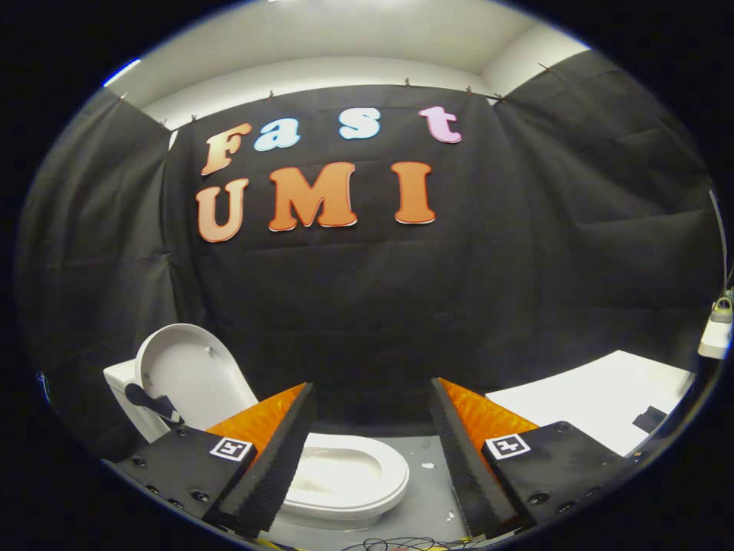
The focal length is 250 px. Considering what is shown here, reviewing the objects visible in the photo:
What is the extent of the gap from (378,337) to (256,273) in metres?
0.708

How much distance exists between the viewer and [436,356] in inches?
44.83

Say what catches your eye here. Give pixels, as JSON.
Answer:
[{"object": "tank", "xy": [121, 383]}, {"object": "grey floor", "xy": [427, 498]}]

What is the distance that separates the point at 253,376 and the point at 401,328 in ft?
3.087

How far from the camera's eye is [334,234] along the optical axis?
3.686ft

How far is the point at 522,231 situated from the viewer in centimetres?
107.1

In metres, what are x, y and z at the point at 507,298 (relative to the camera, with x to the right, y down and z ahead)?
(0.707, 0.127, 1.096)

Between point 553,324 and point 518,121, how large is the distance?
1.343 metres

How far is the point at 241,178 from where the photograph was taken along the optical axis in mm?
1112

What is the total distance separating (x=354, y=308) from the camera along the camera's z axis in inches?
45.00

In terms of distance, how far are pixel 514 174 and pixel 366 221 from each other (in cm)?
87.9

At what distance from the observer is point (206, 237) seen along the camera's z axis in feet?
3.726

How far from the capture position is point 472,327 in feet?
3.674

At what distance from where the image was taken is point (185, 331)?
1.639ft

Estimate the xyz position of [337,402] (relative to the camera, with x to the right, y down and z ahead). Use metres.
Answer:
(-0.171, 0.809, 1.199)
